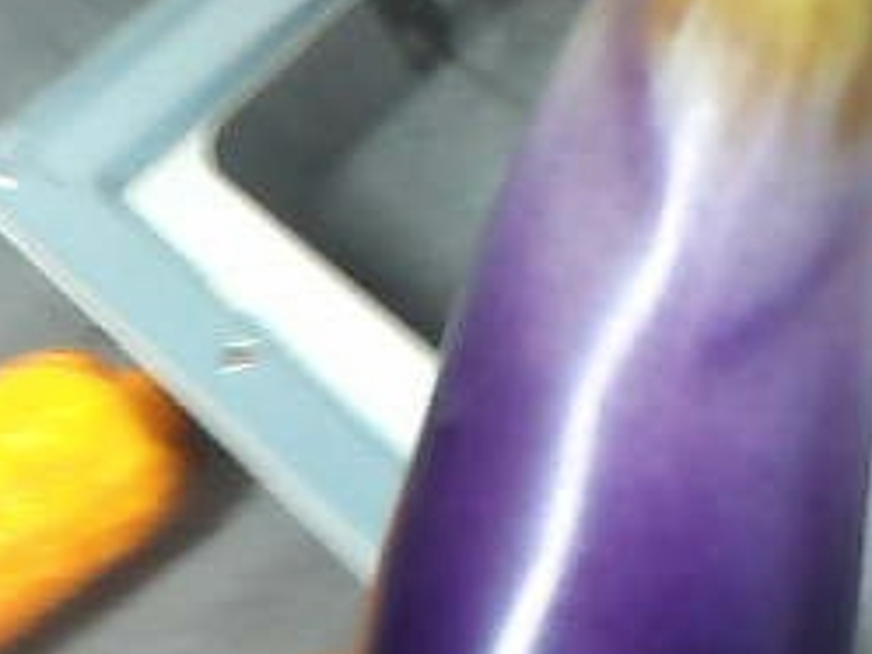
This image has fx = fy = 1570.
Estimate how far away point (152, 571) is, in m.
0.358
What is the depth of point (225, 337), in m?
0.336
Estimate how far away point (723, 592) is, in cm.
9.4
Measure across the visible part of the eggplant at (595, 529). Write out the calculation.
True size ≈ 3.0 cm
Endpoints: (399, 506), (858, 561)
Size in the image = √((858 - 399)² + (561 - 506)²) = 462 px
